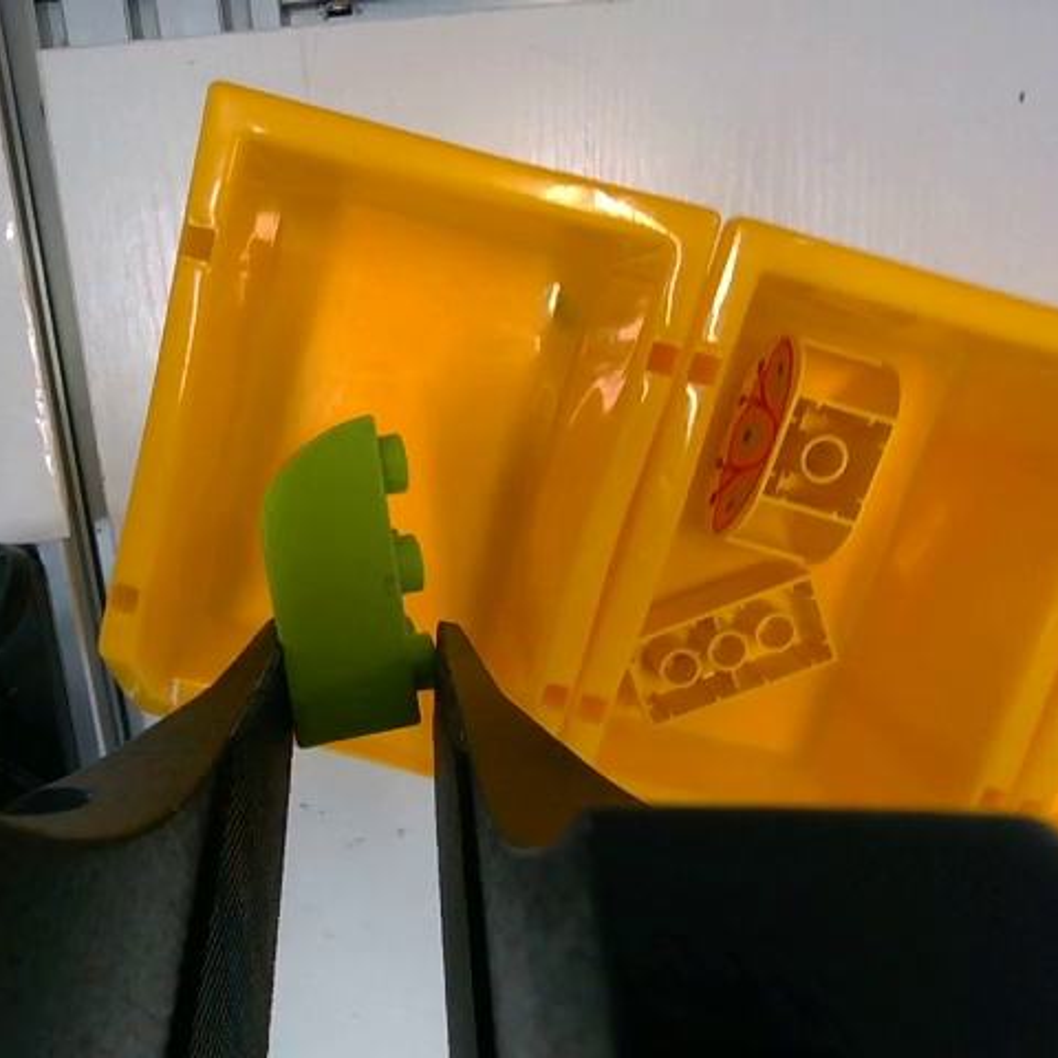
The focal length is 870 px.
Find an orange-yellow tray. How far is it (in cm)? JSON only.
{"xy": [428, 181], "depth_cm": 19.6}
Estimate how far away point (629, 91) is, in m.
0.258
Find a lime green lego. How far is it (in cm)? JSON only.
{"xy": [344, 578], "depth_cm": 12.9}
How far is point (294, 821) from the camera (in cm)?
31.8
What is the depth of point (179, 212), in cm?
27.0
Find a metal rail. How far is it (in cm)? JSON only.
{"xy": [54, 331], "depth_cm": 28.2}
